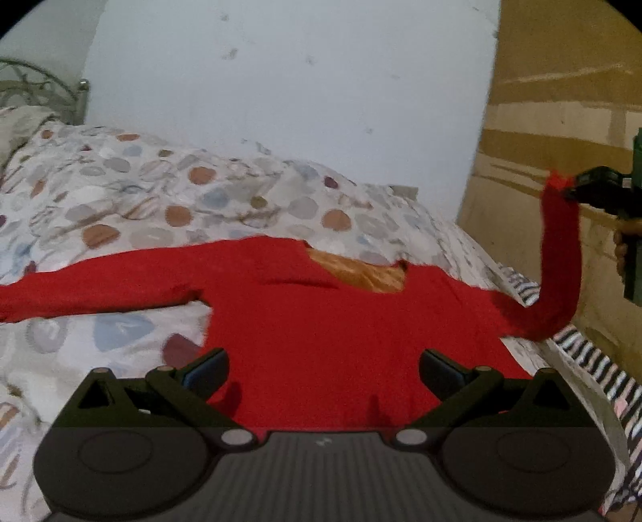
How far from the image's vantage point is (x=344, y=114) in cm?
132.0

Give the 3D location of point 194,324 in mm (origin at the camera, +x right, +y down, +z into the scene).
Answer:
(-130, 46, 276)

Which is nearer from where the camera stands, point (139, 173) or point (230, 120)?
point (139, 173)

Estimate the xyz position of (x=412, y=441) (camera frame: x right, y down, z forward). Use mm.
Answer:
(19, 36, 57)

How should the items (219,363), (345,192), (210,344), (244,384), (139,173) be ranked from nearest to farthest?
(219,363), (244,384), (210,344), (139,173), (345,192)

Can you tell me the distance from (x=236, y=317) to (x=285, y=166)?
49.4 cm

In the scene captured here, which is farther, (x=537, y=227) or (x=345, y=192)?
(x=537, y=227)

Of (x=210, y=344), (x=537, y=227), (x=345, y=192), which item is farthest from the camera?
(x=537, y=227)

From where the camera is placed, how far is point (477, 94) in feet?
4.151

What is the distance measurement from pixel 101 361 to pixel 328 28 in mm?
1629

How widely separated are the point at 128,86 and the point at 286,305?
1.718m

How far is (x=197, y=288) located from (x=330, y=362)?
0.170 meters

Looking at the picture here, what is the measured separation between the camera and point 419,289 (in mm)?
440

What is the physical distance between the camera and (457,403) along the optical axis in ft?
0.239

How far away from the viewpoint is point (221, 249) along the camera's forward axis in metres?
0.390

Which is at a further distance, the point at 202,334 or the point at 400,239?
the point at 400,239

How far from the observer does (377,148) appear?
1.401 m

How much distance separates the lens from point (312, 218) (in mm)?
569

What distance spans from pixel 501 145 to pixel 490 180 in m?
0.194

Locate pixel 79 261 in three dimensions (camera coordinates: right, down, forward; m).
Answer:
(-0.342, -0.024, 0.310)

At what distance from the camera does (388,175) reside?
1463 millimetres

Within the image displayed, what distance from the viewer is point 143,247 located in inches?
14.78

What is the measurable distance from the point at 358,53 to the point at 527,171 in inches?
39.00
